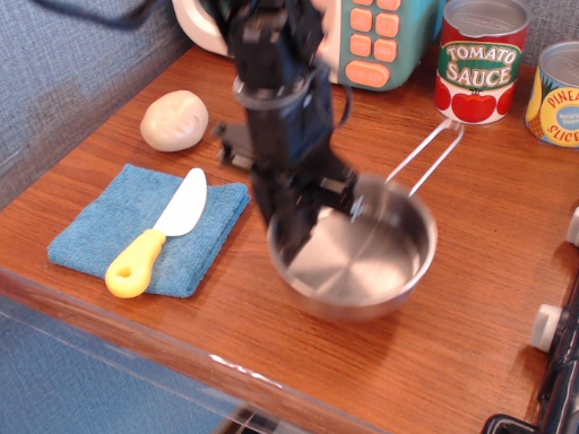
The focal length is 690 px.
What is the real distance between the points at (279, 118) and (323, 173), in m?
0.039
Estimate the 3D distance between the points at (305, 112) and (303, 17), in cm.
5.4
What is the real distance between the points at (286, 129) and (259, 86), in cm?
2.7
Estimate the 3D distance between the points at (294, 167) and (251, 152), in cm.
3.1
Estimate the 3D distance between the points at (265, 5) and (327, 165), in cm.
9.0
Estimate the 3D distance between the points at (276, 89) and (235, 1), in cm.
5.0
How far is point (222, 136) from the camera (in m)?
0.413
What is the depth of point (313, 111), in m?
0.383
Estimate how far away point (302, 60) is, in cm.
35.0
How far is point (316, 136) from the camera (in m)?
0.394
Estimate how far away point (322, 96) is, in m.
0.386
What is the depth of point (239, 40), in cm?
34.0
